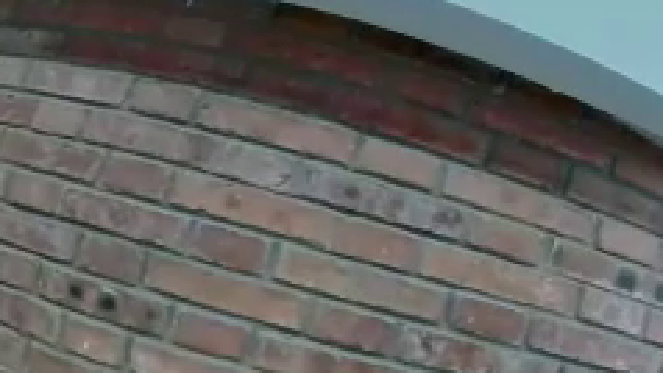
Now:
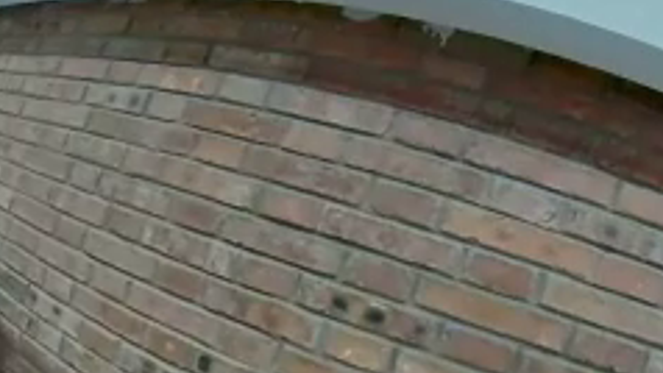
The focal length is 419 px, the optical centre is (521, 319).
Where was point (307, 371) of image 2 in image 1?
[54, 369]
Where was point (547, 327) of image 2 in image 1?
[283, 303]
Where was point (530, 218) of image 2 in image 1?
[261, 182]
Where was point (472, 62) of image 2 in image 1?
[212, 19]
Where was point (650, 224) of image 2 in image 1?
[397, 181]
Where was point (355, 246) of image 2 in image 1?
[88, 227]
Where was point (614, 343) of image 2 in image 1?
[360, 318]
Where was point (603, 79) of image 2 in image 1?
[351, 27]
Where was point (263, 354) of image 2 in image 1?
[15, 354]
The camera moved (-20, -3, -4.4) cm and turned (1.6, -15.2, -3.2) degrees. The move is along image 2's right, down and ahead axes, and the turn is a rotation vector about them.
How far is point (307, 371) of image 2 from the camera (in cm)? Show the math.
In image 1: (54, 369)
Lens distortion: too large to triangulate
Depth ≈ 60.0 cm
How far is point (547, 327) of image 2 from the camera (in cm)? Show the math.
In image 1: (283, 303)
Lens distortion: too large to triangulate
Depth ≈ 60.1 cm
